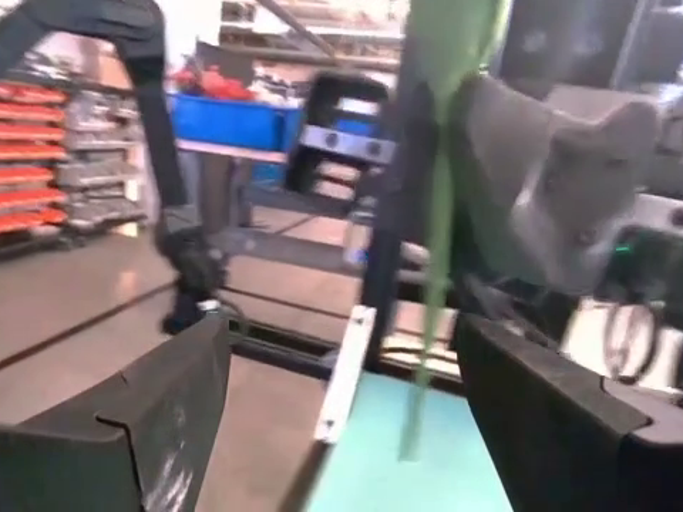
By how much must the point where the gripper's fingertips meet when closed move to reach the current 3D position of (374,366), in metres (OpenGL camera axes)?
(0.037, -0.112, -0.442)

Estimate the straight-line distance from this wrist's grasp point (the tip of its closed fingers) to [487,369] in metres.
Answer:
0.03

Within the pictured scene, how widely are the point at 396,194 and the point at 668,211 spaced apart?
8.3 centimetres

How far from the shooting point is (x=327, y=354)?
58.8cm

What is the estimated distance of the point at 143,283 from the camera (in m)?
2.84

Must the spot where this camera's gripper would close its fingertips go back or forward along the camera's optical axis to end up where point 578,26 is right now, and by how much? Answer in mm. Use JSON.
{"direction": "forward", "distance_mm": 51}

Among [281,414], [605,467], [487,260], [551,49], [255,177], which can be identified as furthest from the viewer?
[255,177]

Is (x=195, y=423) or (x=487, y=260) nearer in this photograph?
(x=195, y=423)

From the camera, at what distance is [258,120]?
2018 millimetres

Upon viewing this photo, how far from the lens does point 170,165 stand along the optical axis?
549mm

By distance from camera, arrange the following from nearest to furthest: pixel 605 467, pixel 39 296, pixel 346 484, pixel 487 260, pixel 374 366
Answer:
pixel 605 467, pixel 487 260, pixel 346 484, pixel 374 366, pixel 39 296

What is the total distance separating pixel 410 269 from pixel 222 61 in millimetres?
3785

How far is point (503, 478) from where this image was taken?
8.9 centimetres

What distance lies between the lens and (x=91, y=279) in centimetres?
274.7

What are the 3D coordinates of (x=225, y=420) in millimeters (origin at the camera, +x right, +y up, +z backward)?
(-119, -168, -459)

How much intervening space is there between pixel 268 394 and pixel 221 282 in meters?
0.19

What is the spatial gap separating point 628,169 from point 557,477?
86 millimetres

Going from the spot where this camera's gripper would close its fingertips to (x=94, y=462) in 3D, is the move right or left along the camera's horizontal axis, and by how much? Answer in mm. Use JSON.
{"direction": "left", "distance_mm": 29}

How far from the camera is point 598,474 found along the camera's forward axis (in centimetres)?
6.5

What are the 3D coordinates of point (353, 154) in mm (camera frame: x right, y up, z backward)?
(4, 40, -182)

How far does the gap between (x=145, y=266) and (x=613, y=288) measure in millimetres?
3324

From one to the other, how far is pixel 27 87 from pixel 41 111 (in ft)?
0.56

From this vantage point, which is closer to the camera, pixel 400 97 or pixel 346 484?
pixel 400 97

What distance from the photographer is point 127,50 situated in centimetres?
48.3

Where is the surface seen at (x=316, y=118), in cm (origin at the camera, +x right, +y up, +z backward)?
(-1.1, 5.8, -19.2)

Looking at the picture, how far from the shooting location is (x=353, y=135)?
18.3 centimetres

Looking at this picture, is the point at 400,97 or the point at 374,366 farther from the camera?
the point at 374,366
